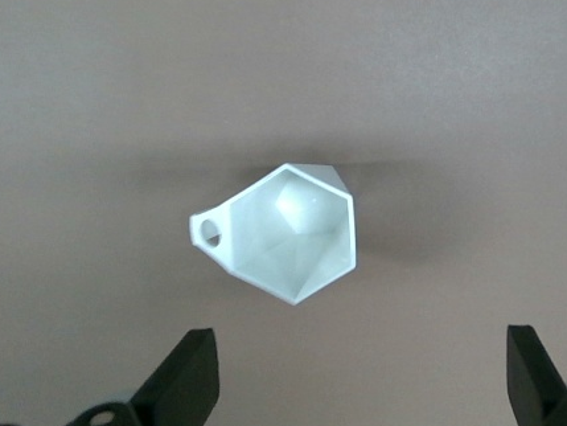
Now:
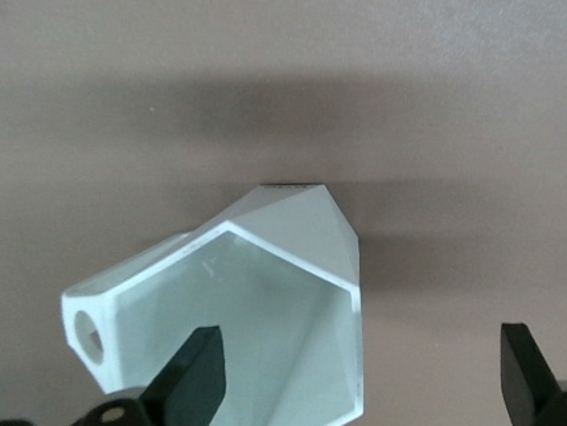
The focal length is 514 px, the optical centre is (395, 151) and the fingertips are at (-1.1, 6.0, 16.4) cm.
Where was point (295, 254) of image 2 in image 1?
[326, 183]
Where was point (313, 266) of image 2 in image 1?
[337, 190]
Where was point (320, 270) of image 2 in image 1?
[341, 193]
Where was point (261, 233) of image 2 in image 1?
[305, 172]
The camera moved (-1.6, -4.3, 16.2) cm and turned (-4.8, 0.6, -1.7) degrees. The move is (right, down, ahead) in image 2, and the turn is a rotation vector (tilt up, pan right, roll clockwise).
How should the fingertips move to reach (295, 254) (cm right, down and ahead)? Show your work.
Same point in image 1: (326, 183)
Lens distortion: small
Corrected for the turn = (326, 183) rotated by (4.8, -0.6, 1.7) degrees = (320, 138)
Shift in y = 138 - 254 = -116 px
Pixels from centre = 138 - 151 = -13 px
Depth = (focal length * move down - pixels from centre * move ahead) / shift = (514 * (-4.3) - (-13) * 16.2) / (-116) = (-2210.2 - (-210.6)) / (-116) = -1999.6 / (-116) = 17.2 cm
Right of the camera = (x - centre x) * depth / focal length = (295 - 395) * 17.2 / 514 = -3.3 cm
Down from the camera = (y - centre y) * depth / focal length = (254 - 151) * 17.2 / 514 = 3.4 cm
From the fingertips = (right, down, depth) - fingertips = (-3.3, 3.4, 17.2) - (-1.1, 6.0, 16.4) = (-2.2, -2.6, 0.8) cm
Between the fingers? no
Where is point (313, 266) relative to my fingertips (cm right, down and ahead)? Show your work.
Same point in image 1: (337, 190)
Lens distortion: small
Corrected for the turn = (337, 190) rotated by (4.8, -0.6, 1.7) degrees = (331, 145)
Shift in y = 145 - 266 = -121 px
Pixels from centre = 145 - 151 = -6 px
Depth = (focal length * move down - pixels from centre * move ahead) / shift = (514 * (-4.3) - (-6) * 16.2) / (-121) = (-2210.2 - (-97.2)) / (-121) = -2113 / (-121) = 17.5 cm
Right of the camera = (x - centre x) * depth / focal length = (313 - 395) * 17.5 / 514 = -2.8 cm
Down from the camera = (y - centre y) * depth / focal length = (266 - 151) * 17.5 / 514 = 3.9 cm
From the fingertips = (right, down, depth) - fingertips = (-2.8, 3.9, 17.5) - (-1.1, 6.0, 16.4) = (-1.7, -2.1, 1.1) cm
Between the fingers? no
